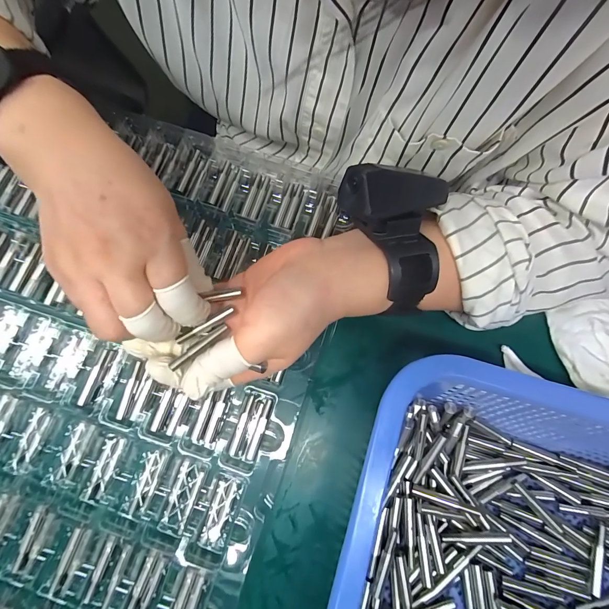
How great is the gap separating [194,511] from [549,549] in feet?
0.825

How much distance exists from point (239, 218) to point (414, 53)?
0.165m

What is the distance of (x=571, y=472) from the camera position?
23.9 cm

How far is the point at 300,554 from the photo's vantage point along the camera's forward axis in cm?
24.0

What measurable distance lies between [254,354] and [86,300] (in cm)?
9.2

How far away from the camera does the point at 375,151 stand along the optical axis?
0.263m

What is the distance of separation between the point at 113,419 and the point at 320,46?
30.1 centimetres

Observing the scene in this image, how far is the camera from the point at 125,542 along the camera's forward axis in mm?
233

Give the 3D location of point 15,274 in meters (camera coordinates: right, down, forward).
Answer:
(-0.233, -0.024, 0.270)

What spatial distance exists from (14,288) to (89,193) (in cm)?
15.9

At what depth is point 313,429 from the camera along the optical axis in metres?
0.258

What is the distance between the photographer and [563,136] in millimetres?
199

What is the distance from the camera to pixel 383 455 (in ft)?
0.578

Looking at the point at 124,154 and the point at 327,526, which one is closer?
the point at 124,154

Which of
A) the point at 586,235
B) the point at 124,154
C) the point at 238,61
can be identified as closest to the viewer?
the point at 124,154

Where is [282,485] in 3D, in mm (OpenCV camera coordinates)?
(-16, 133, 247)

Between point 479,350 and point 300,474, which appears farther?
point 479,350

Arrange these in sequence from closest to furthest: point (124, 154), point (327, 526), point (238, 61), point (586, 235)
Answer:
1. point (124, 154)
2. point (586, 235)
3. point (327, 526)
4. point (238, 61)

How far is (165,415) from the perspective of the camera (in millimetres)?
251

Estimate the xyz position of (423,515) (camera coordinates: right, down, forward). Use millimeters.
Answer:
(82, 146, 232)

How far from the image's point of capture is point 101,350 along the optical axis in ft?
0.850

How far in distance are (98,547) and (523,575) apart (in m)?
0.296
